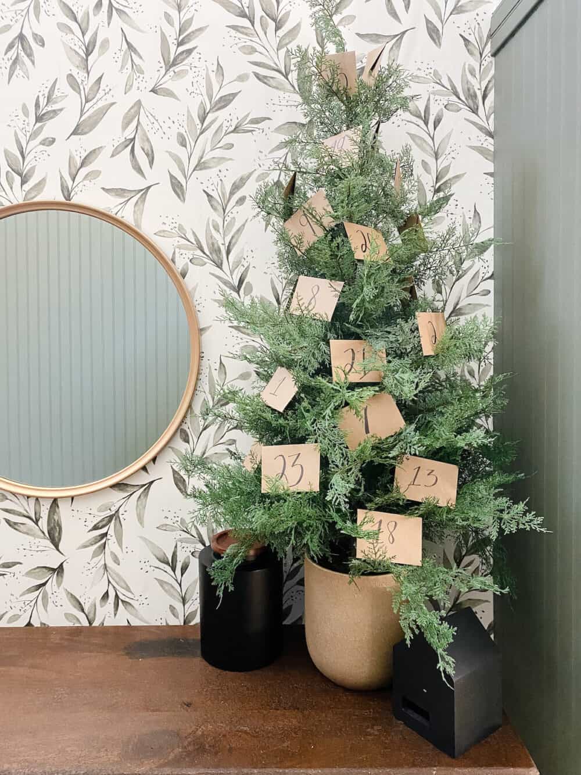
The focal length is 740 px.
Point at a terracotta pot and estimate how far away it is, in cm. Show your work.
Pixel: (351, 625)
Opposite edges: (308, 557), (373, 688)
Apparent size = √((373 - 308)² + (688 - 557)²) = 146 px
Real size ≈ 23.8 cm
Distance from the camera = focal length · real size / apparent size = 740 · 23.8 / 146 = 120.6 cm
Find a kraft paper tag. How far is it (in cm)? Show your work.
Pixel: (372, 420)
Opposite edges: (344, 432), (398, 409)
Apparent size = √((398 - 344)² + (432 - 409)²) = 59 px
Real size ≈ 8.9 cm
Distance from the camera = focal length · real size / apparent size = 740 · 8.9 / 59 = 111.6 cm
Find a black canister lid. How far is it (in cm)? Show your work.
Pixel: (229, 540)
Opposite edges: (211, 539), (264, 551)
Apparent size = √((264 - 211)² + (551 - 539)²) = 54 px
Real size ≈ 9.8 cm
Distance from the camera = focal length · real size / apparent size = 740 · 9.8 / 54 = 134.3 cm
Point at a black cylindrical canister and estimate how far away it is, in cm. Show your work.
Pixel: (241, 609)
Opposite edges: (229, 532), (241, 671)
Apparent size = √((241 - 229)² + (671 - 532)²) = 140 px
Real size ≈ 25.1 cm
Distance from the camera = focal length · real size / apparent size = 740 · 25.1 / 140 = 132.7 cm
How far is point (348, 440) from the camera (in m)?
1.13
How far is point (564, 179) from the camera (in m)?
1.21
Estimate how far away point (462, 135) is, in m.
1.48
